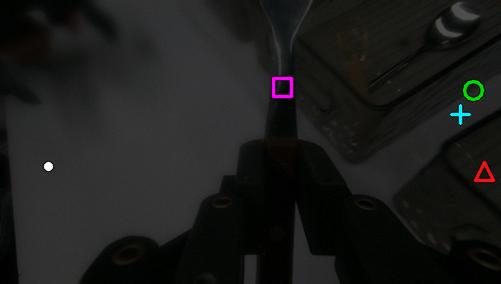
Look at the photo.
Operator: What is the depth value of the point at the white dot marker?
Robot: ~25.4 centimeters
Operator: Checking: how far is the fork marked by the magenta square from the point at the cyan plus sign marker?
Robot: ~20.1 centimeters
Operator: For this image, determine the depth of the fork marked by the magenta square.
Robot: ~9.2 centimeters
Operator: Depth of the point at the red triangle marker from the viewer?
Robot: ~18.7 centimeters
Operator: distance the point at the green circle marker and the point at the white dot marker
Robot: ~39.0 centimeters
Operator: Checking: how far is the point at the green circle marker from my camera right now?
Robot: ~21.8 centimeters
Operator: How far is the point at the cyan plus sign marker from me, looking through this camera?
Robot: ~21.2 centimeters
